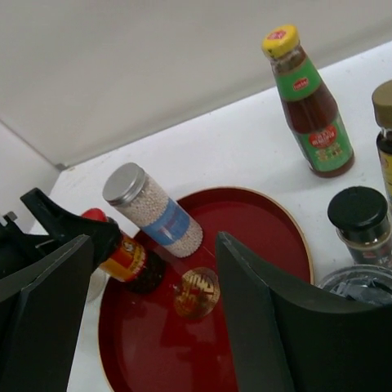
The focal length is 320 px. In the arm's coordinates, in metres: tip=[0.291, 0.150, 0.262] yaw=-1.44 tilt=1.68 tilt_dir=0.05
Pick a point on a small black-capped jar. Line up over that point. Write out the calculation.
Small black-capped jar: at (363, 229)
Going straight down, the gripper lands at: (320, 381)
Error right in the picture ≈ 0.087 m
Error up in the picture ≈ 0.060 m
Picture right, in the arm's axes = (cos(yaw), sin(yaw)) = (cos(-1.44), sin(-1.44)) = (0.130, -0.991)
Picture up, in the arm's axes = (-sin(yaw), cos(yaw)) = (0.991, 0.130)
Move = error right × picture right + error up × picture up = 0.087 × (0.130, -0.991) + 0.060 × (0.991, 0.130) = (0.071, -0.078) m
Goal = tip + move = (0.291, 0.150) + (0.071, -0.078) = (0.362, 0.072) m
Distance to move = √(0.071² + (-0.078)²) = 0.105 m
Lined up to begin with (within 0.02 m)? 0.105 ≥ 0.02, so no
